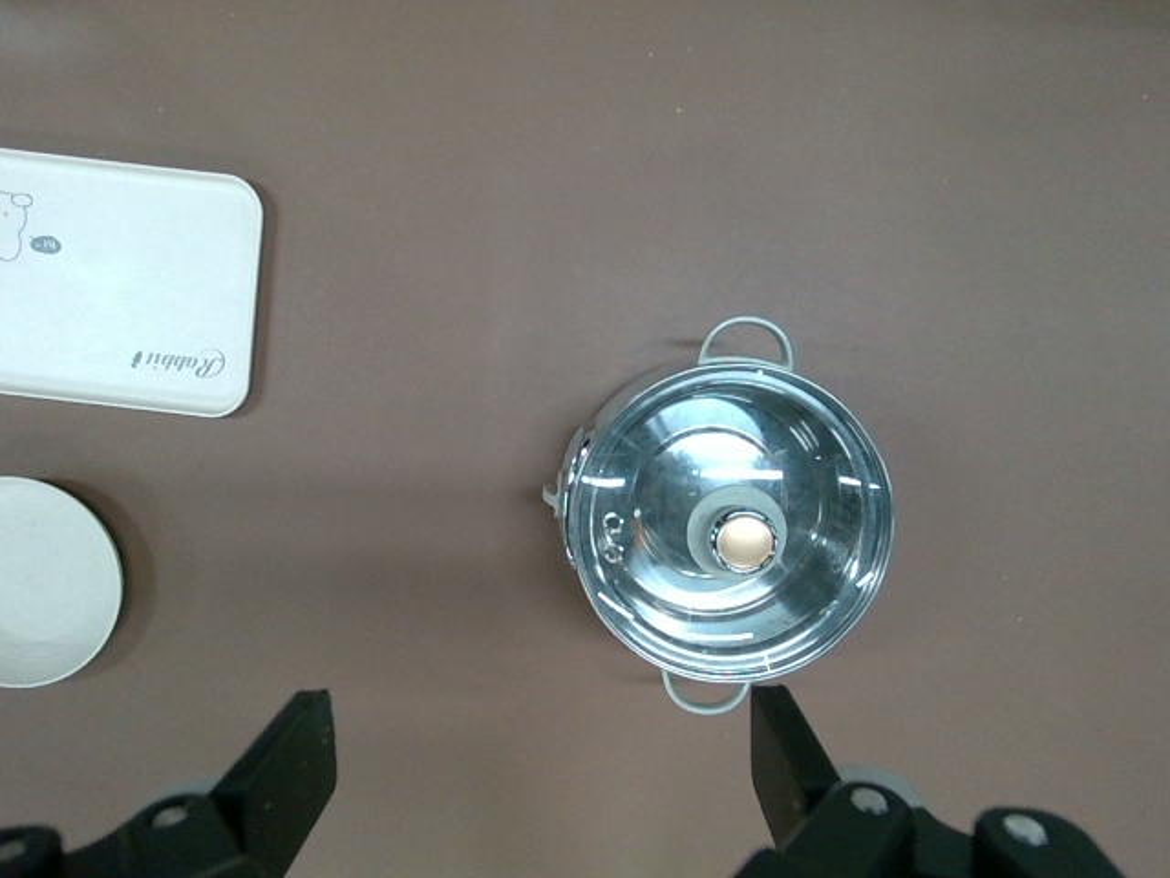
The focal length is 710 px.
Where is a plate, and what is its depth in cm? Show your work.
Location: (59, 556)
Endpoints: (61, 491), (61, 679)
Size in the image = 679 - 491 = 188 px
Actual size ≈ 17.6 cm
Depth = focal length × actual size / size in the image = 710 × 17.6 / 188 = 66.5 cm
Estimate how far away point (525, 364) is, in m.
0.653
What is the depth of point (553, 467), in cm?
66.0
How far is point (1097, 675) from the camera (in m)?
0.669
